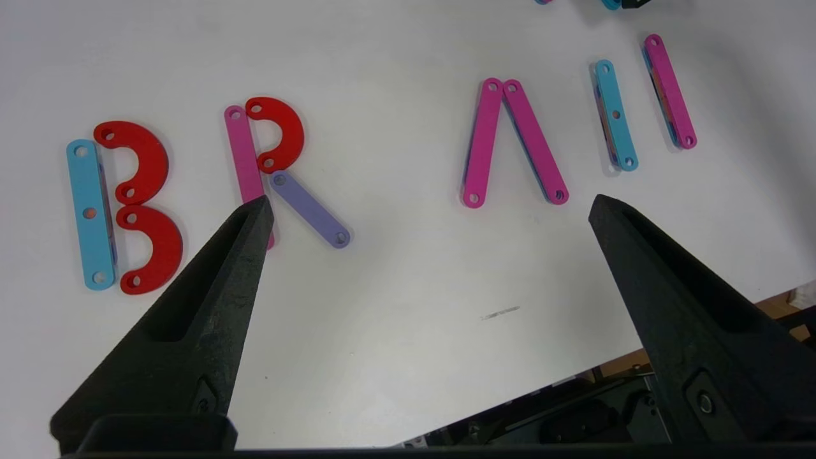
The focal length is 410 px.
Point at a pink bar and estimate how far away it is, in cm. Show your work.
Position in the image: (548, 173)
Opposite edges: (508, 80), (561, 204)
Size in the image = √((561 − 508)² + (204 − 80)²) = 135 px
Actual size ≈ 13.2 cm
Depth = focal length × actual size / size in the image = 410 × 13.2 / 135 = 40.1 cm
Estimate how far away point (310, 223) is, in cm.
35.2
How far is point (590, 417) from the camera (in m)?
0.445
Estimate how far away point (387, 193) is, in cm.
37.2
